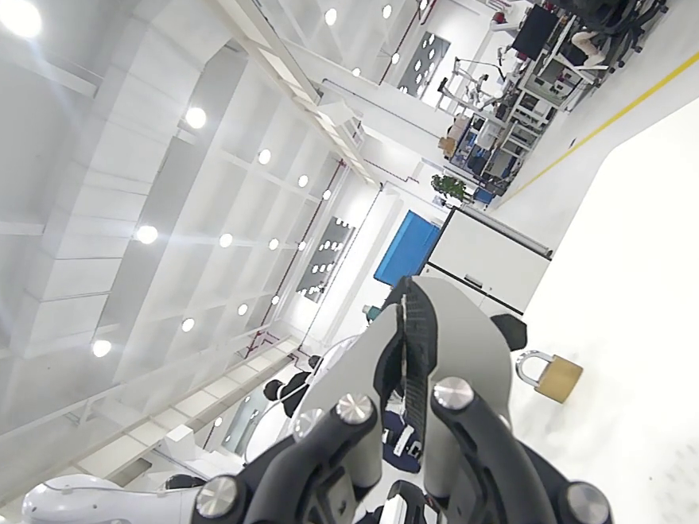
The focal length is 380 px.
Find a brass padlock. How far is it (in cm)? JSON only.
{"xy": [559, 376], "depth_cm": 39.5}
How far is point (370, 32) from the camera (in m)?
5.74
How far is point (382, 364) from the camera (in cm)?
10.5
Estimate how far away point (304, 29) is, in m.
4.53
